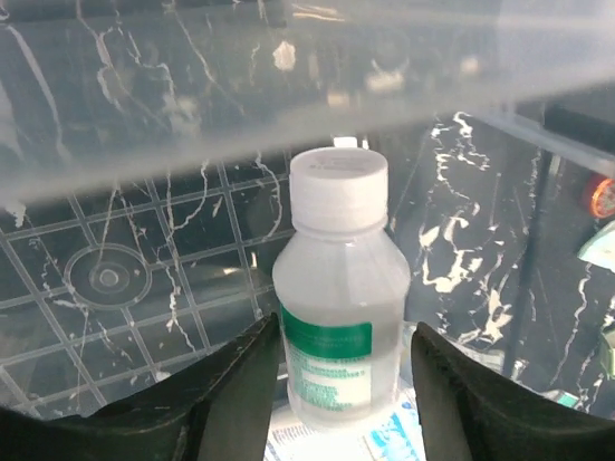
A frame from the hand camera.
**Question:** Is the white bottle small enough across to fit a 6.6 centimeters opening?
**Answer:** yes

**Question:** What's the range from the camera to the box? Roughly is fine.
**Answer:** ~13 centimeters

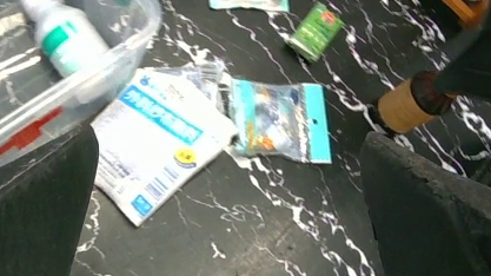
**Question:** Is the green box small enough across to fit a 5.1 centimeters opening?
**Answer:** yes

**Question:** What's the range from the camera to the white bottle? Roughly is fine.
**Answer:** ~36 centimeters

